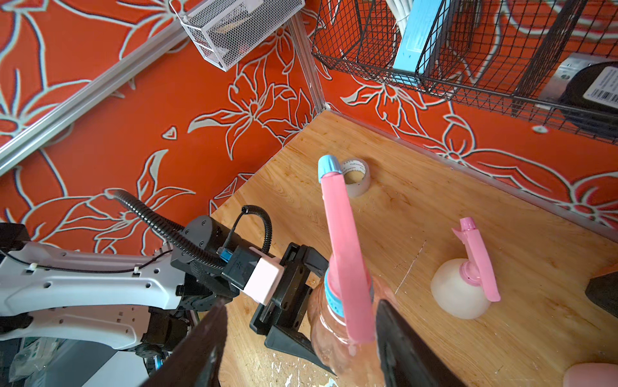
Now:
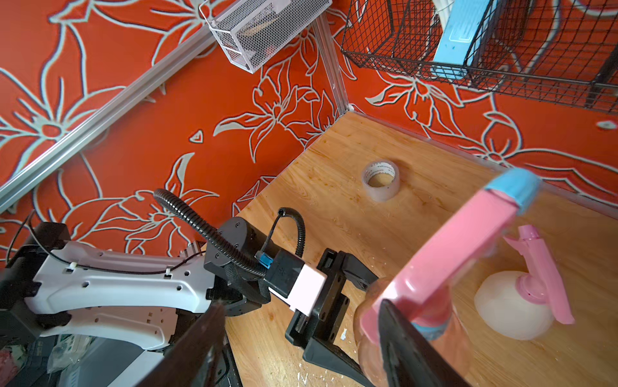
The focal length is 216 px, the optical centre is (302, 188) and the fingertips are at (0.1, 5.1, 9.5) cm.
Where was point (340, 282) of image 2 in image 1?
[302, 273]
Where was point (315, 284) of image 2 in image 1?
[271, 276]
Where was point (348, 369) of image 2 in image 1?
[307, 351]
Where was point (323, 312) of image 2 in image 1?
[285, 301]
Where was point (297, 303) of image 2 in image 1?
[255, 295]
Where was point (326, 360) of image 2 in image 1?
[286, 345]
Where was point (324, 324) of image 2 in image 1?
[288, 313]
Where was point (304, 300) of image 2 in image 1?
[260, 291]
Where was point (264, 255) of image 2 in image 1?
[225, 251]
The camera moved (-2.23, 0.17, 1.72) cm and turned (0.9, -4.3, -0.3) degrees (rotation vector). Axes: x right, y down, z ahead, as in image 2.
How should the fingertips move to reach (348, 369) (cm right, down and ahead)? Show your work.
In image 1: (307, 351)
Lens distortion: small
Corrected for the turn = (307, 351) rotated by (-0.9, 4.3, 0.3) degrees = (323, 357)
Disparity in x = 323 - 348 = -25 px
Pixels from centre = 323 - 302 = 21 px
Depth = (focal length * move right - pixels from centre * move ahead) / disparity = (216 * (-2.23) - 21 * 1.72) / (-25) = (-481.68 - 36.12) / (-25) = -517.8 / (-25) = 20.7 cm
Right of the camera ≈ 4.4 cm
Down from the camera ≈ 16.1 cm
Offset = (right, down, depth) - fingertips = (4.4, 16.1, 20.7) - (0.1, 5.1, 9.5) = (4.3, 11.0, 11.2) cm
If I closed now, would that point be between the fingertips? no
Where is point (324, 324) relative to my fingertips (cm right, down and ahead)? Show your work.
In image 1: (288, 313)
Lens distortion: small
Corrected for the turn = (288, 313) rotated by (-0.9, 4.3, 0.3) degrees = (304, 317)
Disparity in x = 304 - 324 = -20 px
Pixels from centre = 304 - 302 = 2 px
Depth = (focal length * move right - pixels from centre * move ahead) / disparity = (216 * (-2.23) - 2 * 1.72) / (-20) = (-481.68 - 3.44) / (-20) = -485.12 / (-20) = 24.3 cm
Right of the camera ≈ 2.5 cm
Down from the camera ≈ 14.3 cm
Offset = (right, down, depth) - fingertips = (2.5, 14.3, 24.3) - (0.1, 5.1, 9.5) = (2.4, 9.2, 14.8) cm
If I closed now, would that point be between the fingertips? no
